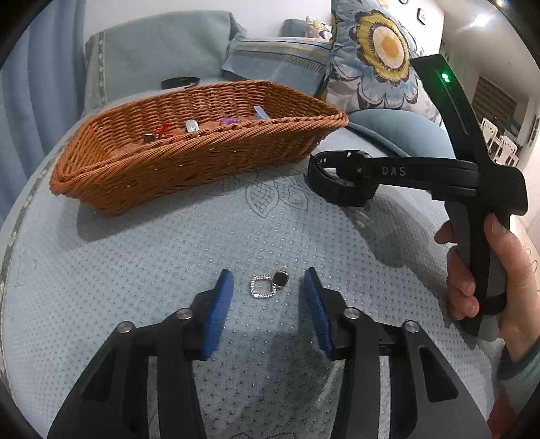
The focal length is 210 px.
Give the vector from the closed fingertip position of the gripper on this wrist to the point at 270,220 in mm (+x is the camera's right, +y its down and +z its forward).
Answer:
(1, -37, 31)

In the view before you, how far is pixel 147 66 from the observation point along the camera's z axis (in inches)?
25.73

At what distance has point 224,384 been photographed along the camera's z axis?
0.267ft

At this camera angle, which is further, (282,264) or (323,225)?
(323,225)

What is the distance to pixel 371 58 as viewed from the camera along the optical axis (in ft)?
0.941

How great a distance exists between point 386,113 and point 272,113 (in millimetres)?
256

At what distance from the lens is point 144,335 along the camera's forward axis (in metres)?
0.065

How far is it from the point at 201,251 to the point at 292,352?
88mm

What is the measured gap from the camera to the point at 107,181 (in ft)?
0.341

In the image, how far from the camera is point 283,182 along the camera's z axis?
0.653 feet

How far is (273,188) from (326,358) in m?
0.146

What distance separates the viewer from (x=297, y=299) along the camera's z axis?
11.9cm

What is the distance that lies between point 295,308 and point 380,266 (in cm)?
7.5

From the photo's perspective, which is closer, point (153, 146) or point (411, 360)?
point (411, 360)

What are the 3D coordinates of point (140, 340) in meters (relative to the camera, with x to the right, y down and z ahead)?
(-0.053, 0.048, 0.062)

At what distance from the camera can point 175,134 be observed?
238mm

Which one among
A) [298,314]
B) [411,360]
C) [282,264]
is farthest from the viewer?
[282,264]

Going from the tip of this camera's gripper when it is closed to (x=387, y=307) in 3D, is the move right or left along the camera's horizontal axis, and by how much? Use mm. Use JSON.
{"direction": "right", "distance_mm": 81}

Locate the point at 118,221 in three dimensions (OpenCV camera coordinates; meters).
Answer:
(-0.131, -0.002, 0.146)

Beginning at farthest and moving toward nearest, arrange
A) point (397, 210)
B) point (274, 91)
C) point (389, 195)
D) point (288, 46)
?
1. point (288, 46)
2. point (274, 91)
3. point (389, 195)
4. point (397, 210)

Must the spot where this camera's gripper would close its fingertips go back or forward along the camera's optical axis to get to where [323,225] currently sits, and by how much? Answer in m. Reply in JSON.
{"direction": "forward", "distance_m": 0.033}

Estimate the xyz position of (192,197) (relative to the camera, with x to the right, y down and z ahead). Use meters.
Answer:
(-0.068, -0.023, 0.172)

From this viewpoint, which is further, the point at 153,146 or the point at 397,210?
the point at 397,210

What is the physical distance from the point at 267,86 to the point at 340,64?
0.626 ft

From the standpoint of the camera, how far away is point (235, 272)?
0.128 m

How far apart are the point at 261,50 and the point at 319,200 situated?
2.486 ft

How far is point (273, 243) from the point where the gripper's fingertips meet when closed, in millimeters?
26
